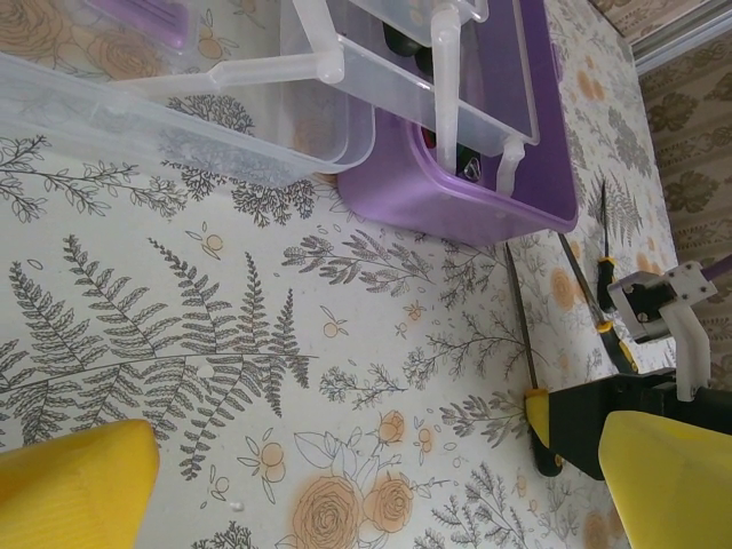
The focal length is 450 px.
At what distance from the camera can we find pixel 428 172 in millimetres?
202

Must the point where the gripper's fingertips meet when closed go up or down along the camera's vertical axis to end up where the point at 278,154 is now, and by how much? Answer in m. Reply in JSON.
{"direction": "up", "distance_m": 0.081}

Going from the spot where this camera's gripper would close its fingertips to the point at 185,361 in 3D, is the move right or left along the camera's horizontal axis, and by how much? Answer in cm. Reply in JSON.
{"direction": "left", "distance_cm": 7.9}

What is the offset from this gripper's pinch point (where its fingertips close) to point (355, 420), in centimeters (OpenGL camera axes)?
(-0.9, -4.1, -13.8)

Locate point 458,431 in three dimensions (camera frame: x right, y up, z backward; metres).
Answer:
(0.055, -0.098, -0.278)

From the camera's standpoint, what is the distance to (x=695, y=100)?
0.69 metres

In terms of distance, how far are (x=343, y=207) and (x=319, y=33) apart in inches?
5.05

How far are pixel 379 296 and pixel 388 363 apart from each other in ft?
0.13

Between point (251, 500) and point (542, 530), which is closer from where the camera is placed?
point (251, 500)

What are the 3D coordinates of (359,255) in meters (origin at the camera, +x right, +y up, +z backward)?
(-0.006, 0.011, -0.258)

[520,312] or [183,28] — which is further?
[520,312]

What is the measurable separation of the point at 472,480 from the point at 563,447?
0.06 m

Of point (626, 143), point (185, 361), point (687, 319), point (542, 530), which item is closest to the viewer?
point (185, 361)

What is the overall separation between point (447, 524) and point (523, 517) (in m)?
0.08

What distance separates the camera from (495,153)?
0.22 meters

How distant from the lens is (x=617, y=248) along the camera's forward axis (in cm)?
50.2

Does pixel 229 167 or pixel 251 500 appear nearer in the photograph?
pixel 251 500

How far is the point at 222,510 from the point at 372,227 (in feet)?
0.54

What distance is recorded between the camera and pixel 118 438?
8.3 centimetres

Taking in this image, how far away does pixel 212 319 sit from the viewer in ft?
0.64

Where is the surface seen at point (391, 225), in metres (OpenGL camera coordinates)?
(0.014, 0.031, -0.280)

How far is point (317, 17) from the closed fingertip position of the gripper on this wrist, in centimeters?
11.7

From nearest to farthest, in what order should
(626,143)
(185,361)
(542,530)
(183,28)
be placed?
1. (185,361)
2. (183,28)
3. (542,530)
4. (626,143)

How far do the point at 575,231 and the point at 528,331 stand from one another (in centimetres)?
15.0

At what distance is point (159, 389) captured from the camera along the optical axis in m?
0.18

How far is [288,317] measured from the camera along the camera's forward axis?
22.1cm

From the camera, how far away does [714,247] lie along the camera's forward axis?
64.4cm
